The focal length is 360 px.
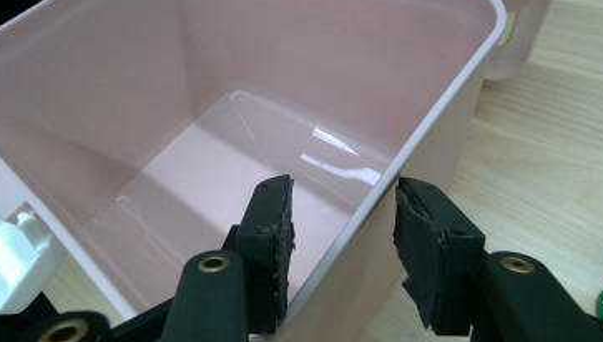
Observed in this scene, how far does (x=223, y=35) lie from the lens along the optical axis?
269 millimetres

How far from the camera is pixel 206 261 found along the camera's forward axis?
0.225 ft

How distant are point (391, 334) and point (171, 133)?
8.54 inches

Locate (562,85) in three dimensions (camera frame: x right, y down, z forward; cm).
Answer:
(18.9, -6.2, 25.6)

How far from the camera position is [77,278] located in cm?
24.5

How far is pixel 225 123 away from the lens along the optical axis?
0.296 meters

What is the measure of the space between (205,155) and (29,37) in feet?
0.410

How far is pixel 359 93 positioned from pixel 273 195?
0.154 meters

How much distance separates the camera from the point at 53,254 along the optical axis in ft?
0.403

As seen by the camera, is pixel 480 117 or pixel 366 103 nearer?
pixel 366 103

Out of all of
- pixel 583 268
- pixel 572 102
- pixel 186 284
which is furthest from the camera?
pixel 572 102

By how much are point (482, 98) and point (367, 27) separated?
12.9cm

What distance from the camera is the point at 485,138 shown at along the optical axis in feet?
0.799

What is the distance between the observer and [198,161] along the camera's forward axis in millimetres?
280

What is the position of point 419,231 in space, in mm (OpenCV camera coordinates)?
(26, 13, 77)

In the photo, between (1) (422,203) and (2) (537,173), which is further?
(2) (537,173)

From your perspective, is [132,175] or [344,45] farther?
[132,175]

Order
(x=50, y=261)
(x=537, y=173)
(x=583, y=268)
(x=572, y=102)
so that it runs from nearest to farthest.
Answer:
(x=50, y=261) < (x=583, y=268) < (x=537, y=173) < (x=572, y=102)

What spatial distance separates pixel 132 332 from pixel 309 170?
7.81 inches

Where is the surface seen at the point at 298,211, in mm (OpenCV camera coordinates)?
(-2, 27, 239)

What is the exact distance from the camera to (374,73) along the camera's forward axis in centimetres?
20.4

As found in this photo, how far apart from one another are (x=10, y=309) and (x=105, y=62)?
0.160m

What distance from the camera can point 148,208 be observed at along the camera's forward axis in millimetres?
263
